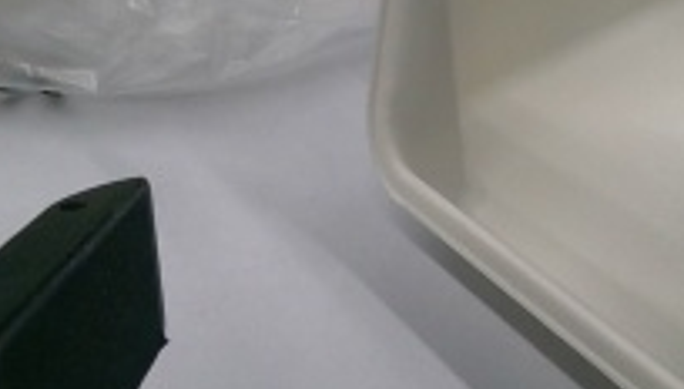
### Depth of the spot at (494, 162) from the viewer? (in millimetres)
199 millimetres

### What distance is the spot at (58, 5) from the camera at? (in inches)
7.9 inches

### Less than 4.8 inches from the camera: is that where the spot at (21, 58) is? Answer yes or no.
No

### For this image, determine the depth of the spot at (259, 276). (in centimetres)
17.8 centimetres

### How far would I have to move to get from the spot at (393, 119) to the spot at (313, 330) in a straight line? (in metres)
0.050 metres

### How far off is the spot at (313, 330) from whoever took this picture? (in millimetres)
165 millimetres

